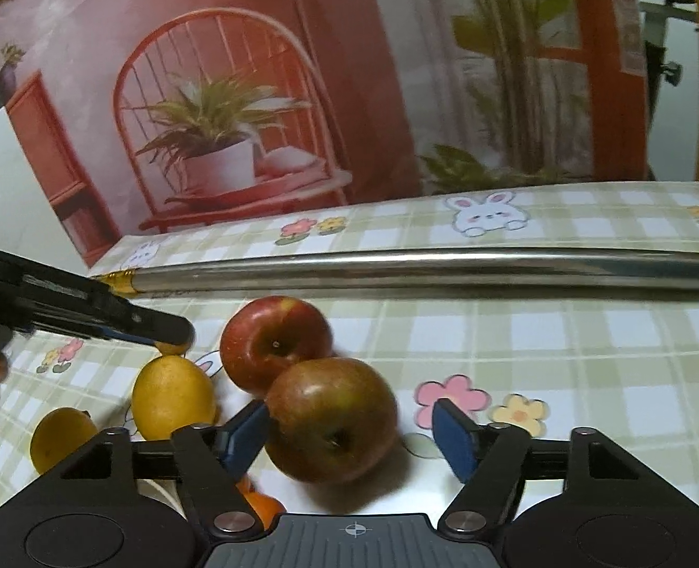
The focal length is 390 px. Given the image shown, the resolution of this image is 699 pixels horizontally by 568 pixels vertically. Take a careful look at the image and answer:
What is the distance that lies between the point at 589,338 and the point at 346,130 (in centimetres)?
48.8

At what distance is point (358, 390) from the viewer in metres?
0.168

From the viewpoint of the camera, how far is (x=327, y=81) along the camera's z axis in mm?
537

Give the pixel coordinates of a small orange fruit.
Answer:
[261, 507]

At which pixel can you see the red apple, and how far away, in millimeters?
[275,344], 217 millimeters

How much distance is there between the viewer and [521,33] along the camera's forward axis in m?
0.430

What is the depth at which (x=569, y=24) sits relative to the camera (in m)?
0.399

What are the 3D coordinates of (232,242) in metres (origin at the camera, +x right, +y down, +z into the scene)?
(-0.135, -0.049, 0.444)

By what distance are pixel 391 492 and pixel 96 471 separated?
0.145m

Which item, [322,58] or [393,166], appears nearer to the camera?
[322,58]

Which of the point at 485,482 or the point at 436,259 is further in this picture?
the point at 436,259

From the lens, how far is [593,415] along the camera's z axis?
169 millimetres

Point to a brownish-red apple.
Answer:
(332, 420)

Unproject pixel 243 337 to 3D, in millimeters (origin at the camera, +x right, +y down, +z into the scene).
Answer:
(-61, 30, 219)

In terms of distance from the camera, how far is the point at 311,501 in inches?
7.03

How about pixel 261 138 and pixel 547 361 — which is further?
pixel 261 138

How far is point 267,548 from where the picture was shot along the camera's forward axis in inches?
1.93

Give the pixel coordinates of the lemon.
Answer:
[172,397]

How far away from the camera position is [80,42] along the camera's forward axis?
1.651 ft

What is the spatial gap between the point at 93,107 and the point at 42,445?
674 mm

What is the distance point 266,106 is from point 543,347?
1.769ft
